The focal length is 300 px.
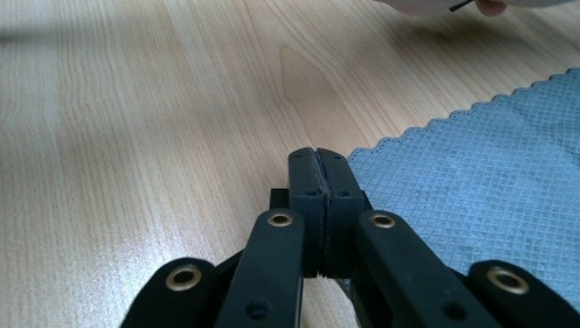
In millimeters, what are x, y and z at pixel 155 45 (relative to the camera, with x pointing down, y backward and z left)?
(-58, -146, 66)

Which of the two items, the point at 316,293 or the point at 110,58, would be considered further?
the point at 110,58

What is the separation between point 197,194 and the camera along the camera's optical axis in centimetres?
11.1

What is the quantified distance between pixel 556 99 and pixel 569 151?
1.26 inches

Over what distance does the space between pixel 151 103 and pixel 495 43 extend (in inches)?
7.40

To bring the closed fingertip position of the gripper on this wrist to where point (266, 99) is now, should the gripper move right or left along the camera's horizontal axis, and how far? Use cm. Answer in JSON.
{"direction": "left", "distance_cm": 1.9}

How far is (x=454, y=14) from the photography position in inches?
7.02

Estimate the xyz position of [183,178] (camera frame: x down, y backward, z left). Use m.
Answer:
(0.006, -0.114, 0.040)

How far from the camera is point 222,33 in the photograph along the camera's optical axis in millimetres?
153

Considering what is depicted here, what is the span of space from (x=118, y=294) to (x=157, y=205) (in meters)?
0.03

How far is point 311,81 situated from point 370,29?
54 millimetres

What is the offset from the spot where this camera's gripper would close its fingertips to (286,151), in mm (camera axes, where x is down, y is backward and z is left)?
(-12, -11, 10)

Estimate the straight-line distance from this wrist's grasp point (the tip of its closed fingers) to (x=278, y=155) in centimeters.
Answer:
1.9

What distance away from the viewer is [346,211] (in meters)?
0.08

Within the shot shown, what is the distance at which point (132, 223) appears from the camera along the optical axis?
0.10m

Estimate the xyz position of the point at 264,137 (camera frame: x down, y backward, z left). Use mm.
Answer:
(-11, -126, 10)

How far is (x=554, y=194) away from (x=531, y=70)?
76 mm

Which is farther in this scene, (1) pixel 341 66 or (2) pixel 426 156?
(1) pixel 341 66

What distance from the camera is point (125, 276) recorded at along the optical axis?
96mm

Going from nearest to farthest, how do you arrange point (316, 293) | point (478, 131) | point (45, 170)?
point (316, 293) < point (45, 170) < point (478, 131)

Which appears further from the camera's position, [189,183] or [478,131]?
[478,131]

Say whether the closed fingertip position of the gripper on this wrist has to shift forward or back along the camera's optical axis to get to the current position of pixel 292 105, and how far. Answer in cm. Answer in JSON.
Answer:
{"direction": "forward", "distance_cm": 2.2}

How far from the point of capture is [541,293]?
5.3 cm

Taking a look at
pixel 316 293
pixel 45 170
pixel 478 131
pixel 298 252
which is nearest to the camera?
pixel 298 252

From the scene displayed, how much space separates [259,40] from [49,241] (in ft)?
0.41

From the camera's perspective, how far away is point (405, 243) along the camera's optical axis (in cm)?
6.3

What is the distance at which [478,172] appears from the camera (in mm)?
126
